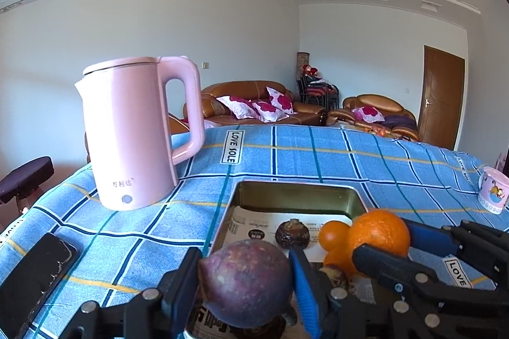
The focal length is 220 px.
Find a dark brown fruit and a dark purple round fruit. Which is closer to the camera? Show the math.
Dark brown fruit: pixel (291, 232), depth ≈ 21.5 cm
Dark purple round fruit: pixel (246, 280), depth ≈ 8.9 cm
Comparison: 8.9 < 21.5
Closer to the camera: dark purple round fruit
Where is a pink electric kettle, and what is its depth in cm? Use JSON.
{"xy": [125, 110], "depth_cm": 23.5}
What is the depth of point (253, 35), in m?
2.71
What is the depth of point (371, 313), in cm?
6.4
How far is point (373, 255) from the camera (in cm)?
10.1
